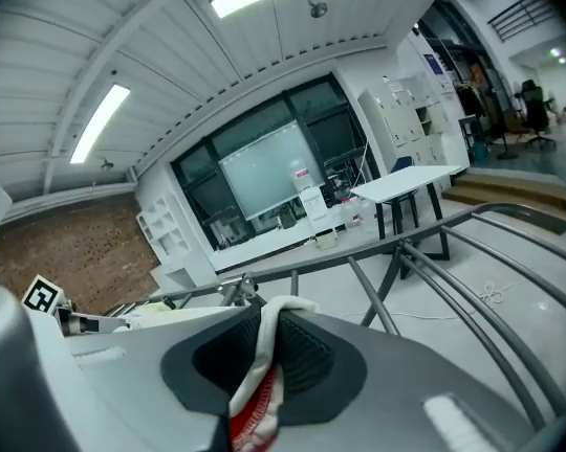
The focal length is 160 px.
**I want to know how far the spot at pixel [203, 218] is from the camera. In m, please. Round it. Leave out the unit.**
3.0

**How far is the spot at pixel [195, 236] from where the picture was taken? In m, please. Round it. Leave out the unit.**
2.7

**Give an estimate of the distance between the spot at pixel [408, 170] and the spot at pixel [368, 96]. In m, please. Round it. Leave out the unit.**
1.3

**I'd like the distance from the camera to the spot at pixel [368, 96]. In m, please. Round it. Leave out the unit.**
1.6

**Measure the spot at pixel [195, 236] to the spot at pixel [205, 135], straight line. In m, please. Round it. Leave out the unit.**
1.9

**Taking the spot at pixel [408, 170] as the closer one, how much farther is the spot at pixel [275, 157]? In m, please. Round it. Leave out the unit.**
1.4

